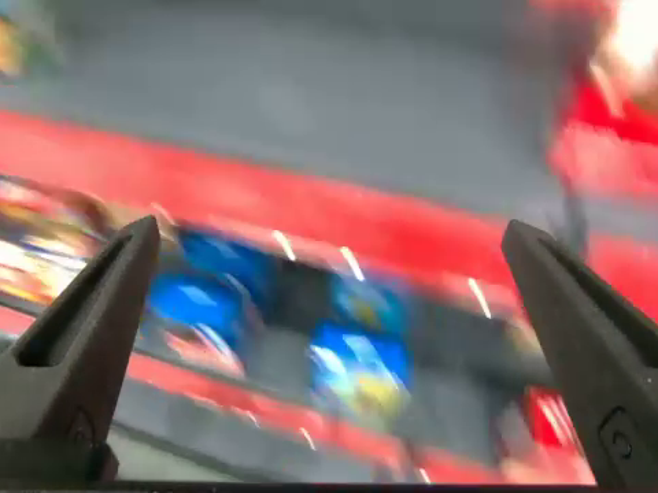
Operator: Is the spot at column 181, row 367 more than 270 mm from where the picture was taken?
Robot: yes
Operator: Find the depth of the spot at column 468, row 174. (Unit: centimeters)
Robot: 23.8 cm
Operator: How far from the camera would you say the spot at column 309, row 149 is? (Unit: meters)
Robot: 0.247 m
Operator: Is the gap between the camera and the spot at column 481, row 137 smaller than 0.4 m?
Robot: yes
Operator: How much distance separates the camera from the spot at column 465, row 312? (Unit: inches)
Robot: 25.5 in
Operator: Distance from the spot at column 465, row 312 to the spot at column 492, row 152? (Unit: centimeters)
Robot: 43.6 cm
